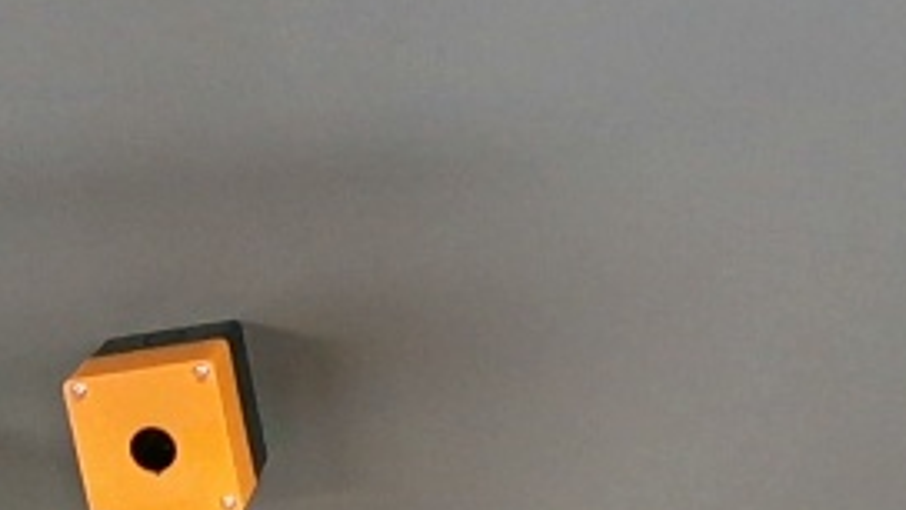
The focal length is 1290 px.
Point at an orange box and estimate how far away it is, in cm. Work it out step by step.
Pixel: (161, 408)
Opposite edges: (75, 445), (259, 414)
Span in pixels = √((259 − 75)² + (445 − 414)²) = 187 px
True span ≈ 8.6 cm
Distance from the camera = focal length × true span ÷ span in pixels = 1290 × 8.6 ÷ 187 = 59.3 cm
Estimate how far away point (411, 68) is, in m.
0.63
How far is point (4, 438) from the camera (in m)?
0.66
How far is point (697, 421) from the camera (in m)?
0.65
